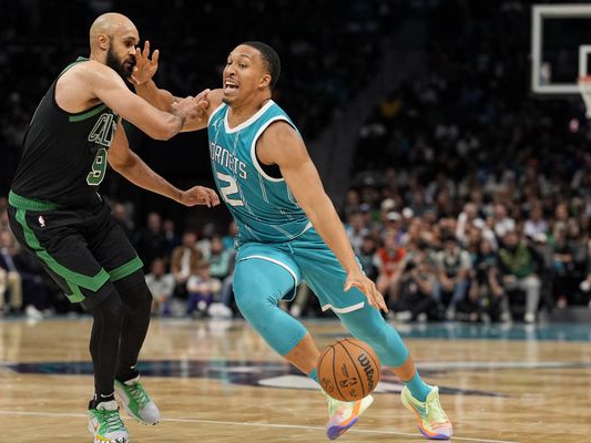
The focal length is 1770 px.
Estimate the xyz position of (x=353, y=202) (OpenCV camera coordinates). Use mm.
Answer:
(1036, -349, 31847)

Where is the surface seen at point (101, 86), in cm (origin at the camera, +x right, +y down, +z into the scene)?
(-100, -69, 909)

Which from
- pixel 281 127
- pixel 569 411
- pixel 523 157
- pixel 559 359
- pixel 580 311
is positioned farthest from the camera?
pixel 523 157

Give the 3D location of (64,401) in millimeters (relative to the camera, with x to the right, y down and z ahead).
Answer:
(-1555, 1215, 11949)

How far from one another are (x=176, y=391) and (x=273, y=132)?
419cm

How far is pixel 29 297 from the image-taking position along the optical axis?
2926 cm

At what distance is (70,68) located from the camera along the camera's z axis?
938 centimetres

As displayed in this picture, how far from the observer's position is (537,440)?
9549 mm

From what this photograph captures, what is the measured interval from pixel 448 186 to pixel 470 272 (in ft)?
16.8

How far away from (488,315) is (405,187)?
6.85 metres

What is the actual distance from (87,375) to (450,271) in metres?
13.8

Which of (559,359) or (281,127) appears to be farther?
(559,359)

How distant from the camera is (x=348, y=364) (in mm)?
8940

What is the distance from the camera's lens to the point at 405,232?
2937 centimetres

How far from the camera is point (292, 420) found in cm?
1060

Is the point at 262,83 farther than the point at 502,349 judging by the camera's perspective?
No

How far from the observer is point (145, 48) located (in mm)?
9686

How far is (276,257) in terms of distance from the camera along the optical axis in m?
9.44

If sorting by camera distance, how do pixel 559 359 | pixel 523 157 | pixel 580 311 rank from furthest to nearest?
pixel 523 157 → pixel 580 311 → pixel 559 359

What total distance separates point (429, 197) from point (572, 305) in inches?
188

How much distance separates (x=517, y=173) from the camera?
33590 mm

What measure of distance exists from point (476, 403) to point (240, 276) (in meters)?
3.29

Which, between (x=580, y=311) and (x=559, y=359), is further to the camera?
(x=580, y=311)
